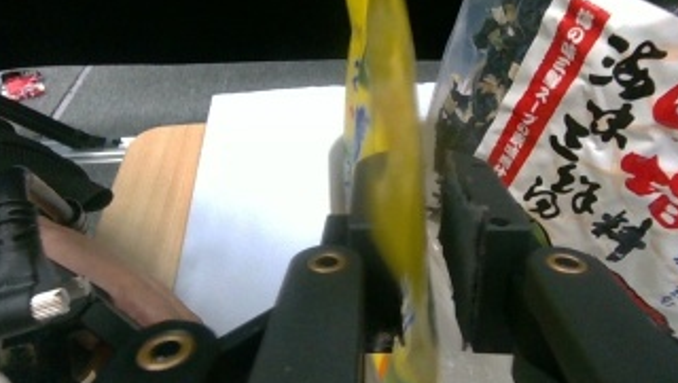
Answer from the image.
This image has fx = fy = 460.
1. how far apart the spot at x=98, y=155 and the spot at x=655, y=121
(Unit: metres) Digits only.
1.37
2. How long would a straight line from the spot at x=293, y=79 to the spot at x=617, y=350 be (metres)? Digits only.
1.49
3. Say the depth of the spot at x=293, y=79. (Unit: metres) Digits only.
1.48
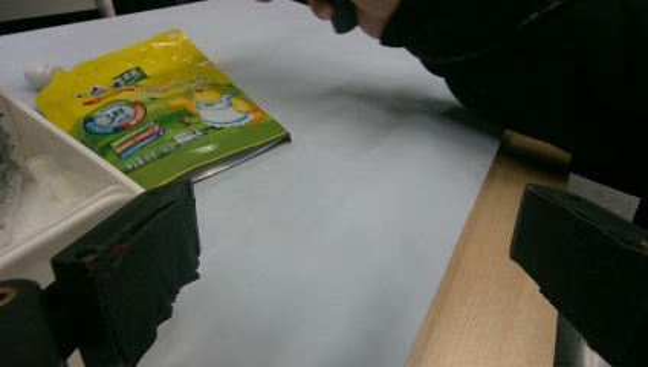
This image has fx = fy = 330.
4. how far apart the spot at x=373, y=329 and the spot at x=610, y=187
(Unit: metres) Digits only.
1.50
5. How long would a straight line from the spot at x=552, y=230 to the spot at x=231, y=210 be (metres)? Digits only.
0.18
6. Say the depth of the spot at x=288, y=254. (Unit: metres) Digits only.
0.20
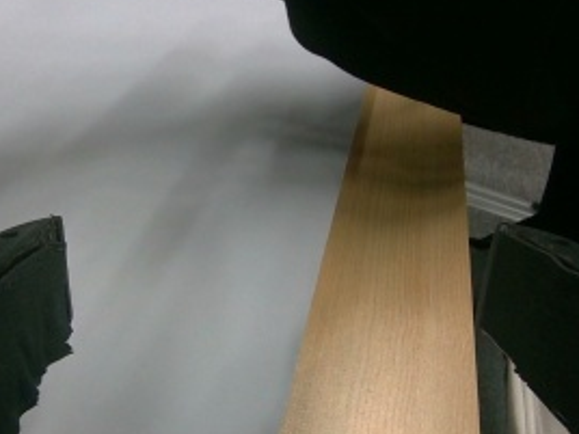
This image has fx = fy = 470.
7. how far apart the spot at x=195, y=368 and the spot at x=558, y=290
(Unit: metres) Digits only.
0.11
8. How long would a straight line from the spot at x=126, y=396 to the spot at x=251, y=55 be (metres)? Digits only.
0.25
9. Say the depth of the spot at x=195, y=368. (Unit: metres) Digits only.
0.16
